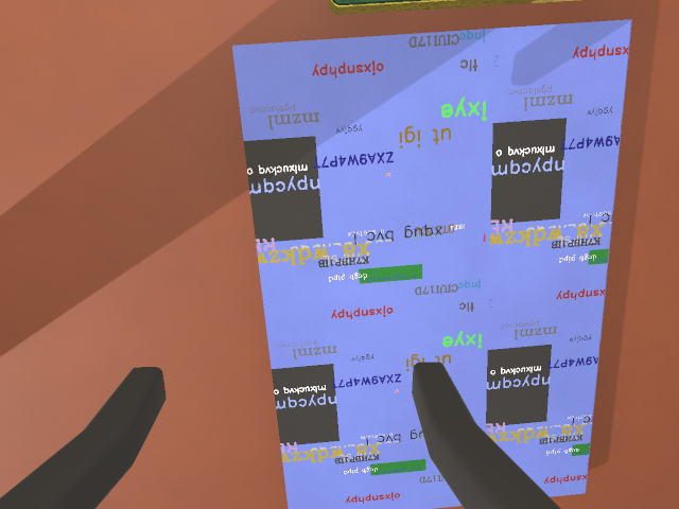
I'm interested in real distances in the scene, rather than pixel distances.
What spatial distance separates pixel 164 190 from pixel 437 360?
0.473 ft

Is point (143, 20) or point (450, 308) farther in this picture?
point (450, 308)

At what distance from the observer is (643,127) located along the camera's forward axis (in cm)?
21.8

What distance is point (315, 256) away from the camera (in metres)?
0.214

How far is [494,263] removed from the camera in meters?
0.219

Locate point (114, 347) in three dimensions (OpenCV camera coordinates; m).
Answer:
(-0.106, 0.044, 0.234)

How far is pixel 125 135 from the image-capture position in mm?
207

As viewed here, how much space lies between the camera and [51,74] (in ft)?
0.650

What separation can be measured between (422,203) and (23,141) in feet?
0.547

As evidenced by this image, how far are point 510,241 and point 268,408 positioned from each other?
0.141m

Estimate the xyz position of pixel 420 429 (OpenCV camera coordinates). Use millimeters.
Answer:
(40, 86, 243)

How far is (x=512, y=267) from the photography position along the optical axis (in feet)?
0.724

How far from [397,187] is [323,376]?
0.307ft

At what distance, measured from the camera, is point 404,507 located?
0.256 metres

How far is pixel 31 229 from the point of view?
8.49 inches

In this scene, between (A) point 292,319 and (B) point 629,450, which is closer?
(A) point 292,319

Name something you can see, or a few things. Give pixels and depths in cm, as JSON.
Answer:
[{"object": "book", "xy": [433, 246], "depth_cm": 21.6}]
